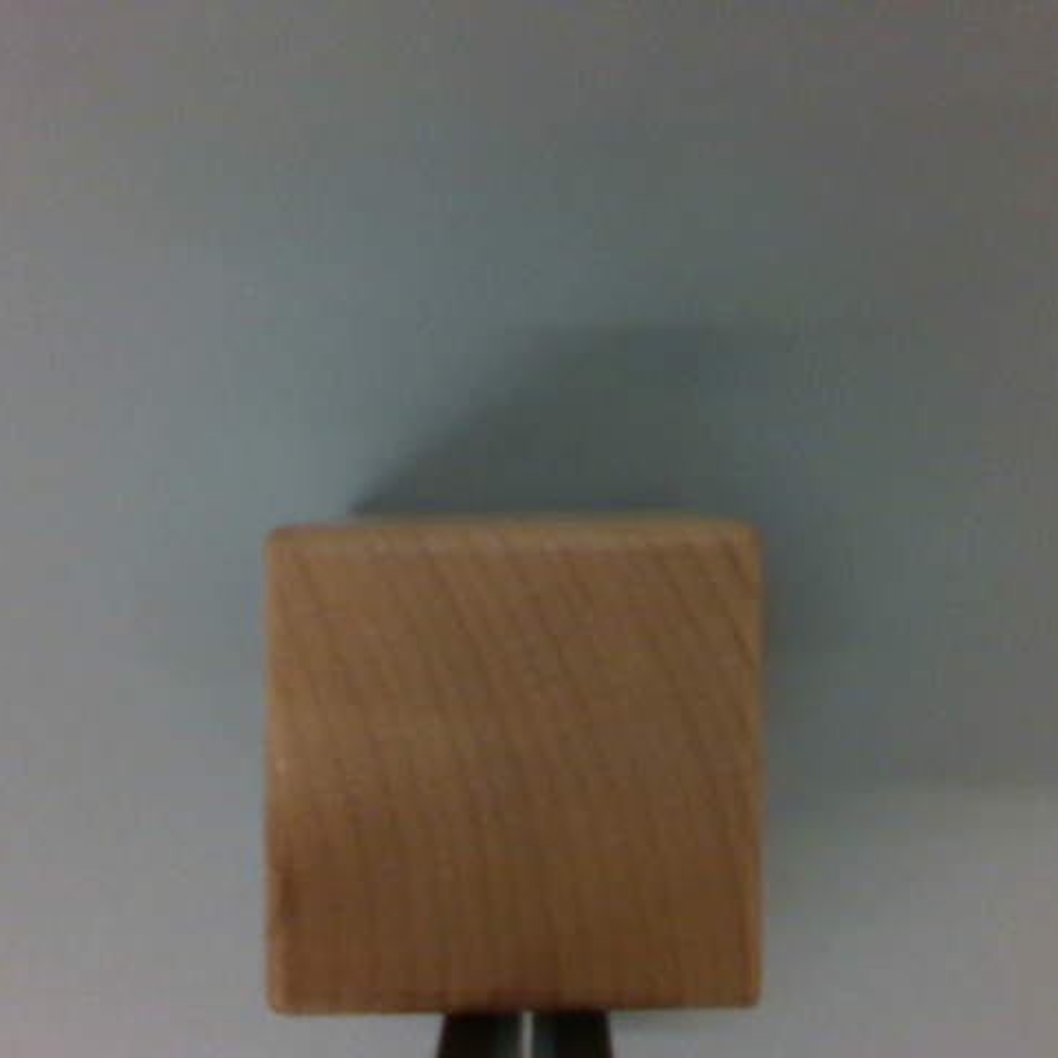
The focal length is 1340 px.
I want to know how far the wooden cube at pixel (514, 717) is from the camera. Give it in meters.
About 0.117 m
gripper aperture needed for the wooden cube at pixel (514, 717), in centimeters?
About 4.3 cm
